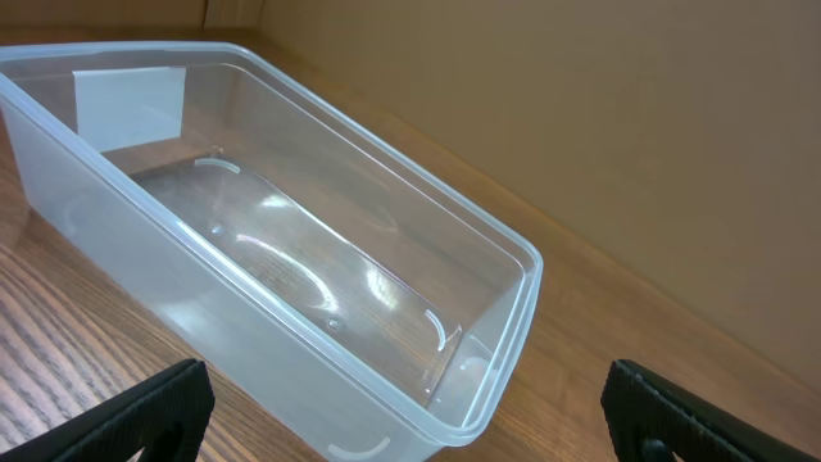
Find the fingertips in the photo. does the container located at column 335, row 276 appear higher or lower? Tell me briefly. In the photo, the container located at column 335, row 276 appears higher than the fingertips.
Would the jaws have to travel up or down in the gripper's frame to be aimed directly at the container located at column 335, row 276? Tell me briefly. Go down.
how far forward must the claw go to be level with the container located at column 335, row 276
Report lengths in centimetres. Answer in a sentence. Depth-wise, along the approach, the container lies in front of the fingers by 22.3 centimeters.
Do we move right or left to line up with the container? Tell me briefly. The container lies to the gripper's left.
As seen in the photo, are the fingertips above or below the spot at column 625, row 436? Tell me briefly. The fingertips appear above the spot at column 625, row 436 in the photo.
